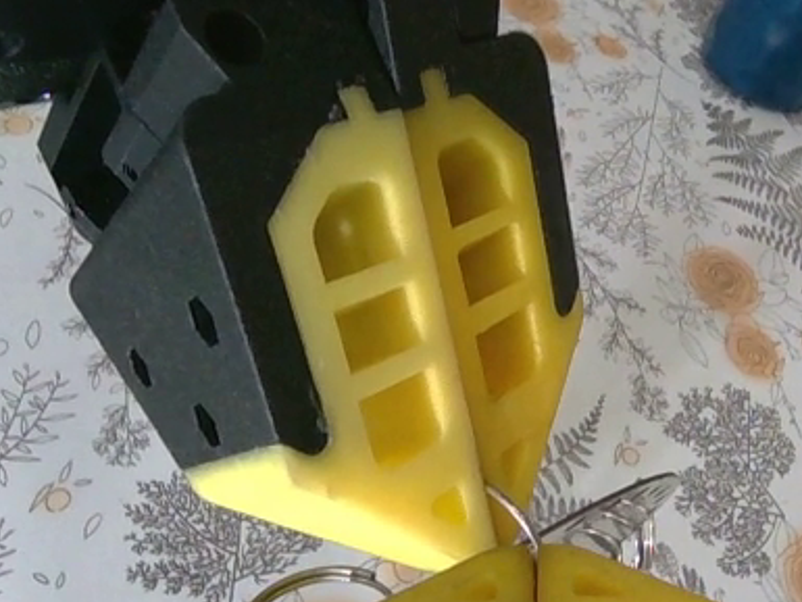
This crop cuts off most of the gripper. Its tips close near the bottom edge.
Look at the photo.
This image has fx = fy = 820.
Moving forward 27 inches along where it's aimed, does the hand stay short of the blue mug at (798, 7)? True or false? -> False.
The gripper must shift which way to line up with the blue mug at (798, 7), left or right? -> Right.
